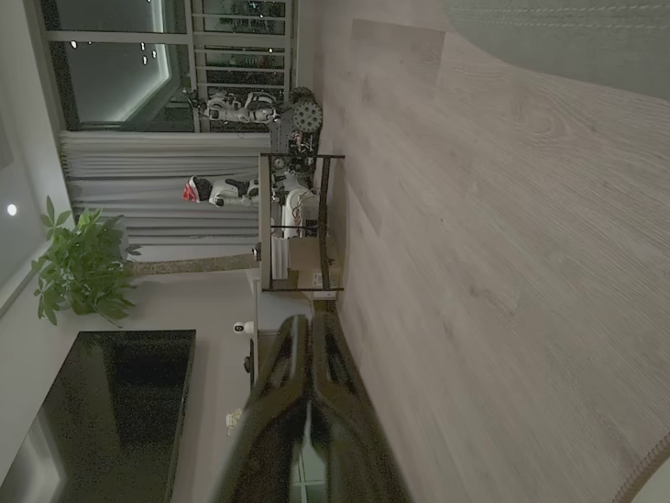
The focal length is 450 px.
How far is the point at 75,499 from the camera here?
72.33 inches

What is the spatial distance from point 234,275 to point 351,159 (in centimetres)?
152.9

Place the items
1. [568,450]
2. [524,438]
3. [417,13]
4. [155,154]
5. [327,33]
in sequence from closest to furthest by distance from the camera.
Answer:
1. [568,450]
2. [524,438]
3. [417,13]
4. [327,33]
5. [155,154]

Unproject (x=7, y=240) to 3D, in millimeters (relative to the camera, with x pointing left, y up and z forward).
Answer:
(2586, 82, 3460)

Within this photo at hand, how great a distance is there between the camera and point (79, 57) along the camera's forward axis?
11.831ft

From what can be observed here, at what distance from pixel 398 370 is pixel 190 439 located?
118.7 centimetres

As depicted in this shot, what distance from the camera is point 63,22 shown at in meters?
3.464

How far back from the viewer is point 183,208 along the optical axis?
3.835 metres

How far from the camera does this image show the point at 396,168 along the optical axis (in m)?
1.618

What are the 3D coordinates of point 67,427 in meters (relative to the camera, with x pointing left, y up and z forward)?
(1.302, -0.859, 2.145)

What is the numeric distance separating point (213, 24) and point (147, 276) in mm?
2033

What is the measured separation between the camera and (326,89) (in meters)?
2.971

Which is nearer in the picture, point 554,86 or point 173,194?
point 554,86

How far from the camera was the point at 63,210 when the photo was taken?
3833 mm

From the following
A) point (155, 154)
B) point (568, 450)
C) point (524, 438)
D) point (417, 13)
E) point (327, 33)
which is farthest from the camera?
point (155, 154)

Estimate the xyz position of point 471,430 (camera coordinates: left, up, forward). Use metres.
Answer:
(-0.320, -0.422, 1.096)

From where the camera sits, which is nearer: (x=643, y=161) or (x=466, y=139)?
(x=643, y=161)

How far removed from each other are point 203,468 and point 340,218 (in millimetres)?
1448

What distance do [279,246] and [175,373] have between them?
2.985 feet

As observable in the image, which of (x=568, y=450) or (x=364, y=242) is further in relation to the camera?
(x=364, y=242)

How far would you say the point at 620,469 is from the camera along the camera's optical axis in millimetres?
648

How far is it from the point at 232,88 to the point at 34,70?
150.7cm

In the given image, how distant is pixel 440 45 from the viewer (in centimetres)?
121.5
